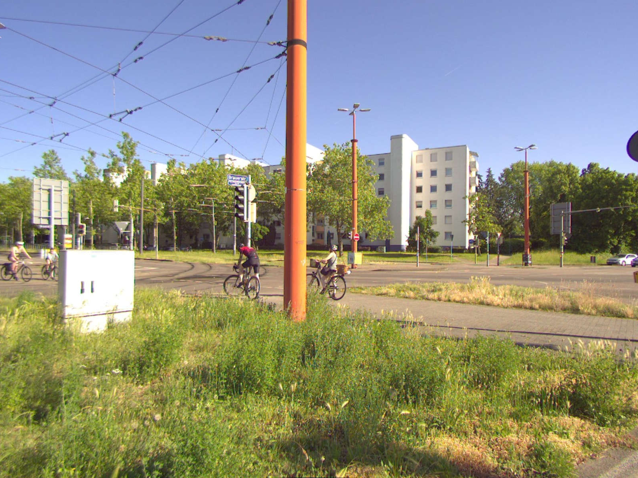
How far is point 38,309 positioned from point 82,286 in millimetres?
953

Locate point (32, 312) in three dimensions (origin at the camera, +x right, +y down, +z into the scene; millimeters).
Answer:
(-4511, 1121, 6163)

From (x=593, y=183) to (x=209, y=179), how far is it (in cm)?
5579

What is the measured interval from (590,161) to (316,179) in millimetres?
56476

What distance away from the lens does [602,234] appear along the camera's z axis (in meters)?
56.5

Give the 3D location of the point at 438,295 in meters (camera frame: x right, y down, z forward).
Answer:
(3.62, 1.66, 11.90)

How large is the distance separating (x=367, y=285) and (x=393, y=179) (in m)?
59.5

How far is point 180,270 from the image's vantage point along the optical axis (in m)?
25.4

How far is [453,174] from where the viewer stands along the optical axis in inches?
2775

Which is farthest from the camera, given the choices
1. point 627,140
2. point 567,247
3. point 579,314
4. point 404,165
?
point 404,165

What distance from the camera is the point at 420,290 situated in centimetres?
1243

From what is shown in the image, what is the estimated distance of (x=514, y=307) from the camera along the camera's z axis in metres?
9.91

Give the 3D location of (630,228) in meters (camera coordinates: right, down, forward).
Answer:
(48.87, -1.67, 61.80)

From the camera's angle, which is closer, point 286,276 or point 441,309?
point 286,276

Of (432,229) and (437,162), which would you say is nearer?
(432,229)

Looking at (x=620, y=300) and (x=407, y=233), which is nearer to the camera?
(x=620, y=300)

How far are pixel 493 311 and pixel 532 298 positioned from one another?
2.01 m

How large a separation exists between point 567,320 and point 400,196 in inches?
2515

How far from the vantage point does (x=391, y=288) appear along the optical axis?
1311cm

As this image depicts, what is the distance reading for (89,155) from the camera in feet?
166

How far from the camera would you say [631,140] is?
6.92 m

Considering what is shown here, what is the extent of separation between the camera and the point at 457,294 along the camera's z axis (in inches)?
459

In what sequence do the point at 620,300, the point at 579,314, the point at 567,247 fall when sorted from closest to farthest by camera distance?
the point at 579,314 < the point at 620,300 < the point at 567,247
